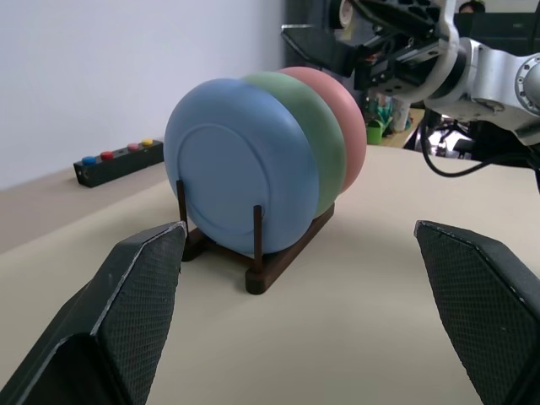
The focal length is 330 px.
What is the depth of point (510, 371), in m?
0.063
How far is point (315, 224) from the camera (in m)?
0.438
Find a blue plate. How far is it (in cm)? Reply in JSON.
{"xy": [240, 165], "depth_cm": 30.9}
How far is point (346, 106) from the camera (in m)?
0.395
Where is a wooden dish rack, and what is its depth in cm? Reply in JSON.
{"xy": [283, 253], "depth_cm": 37.4}
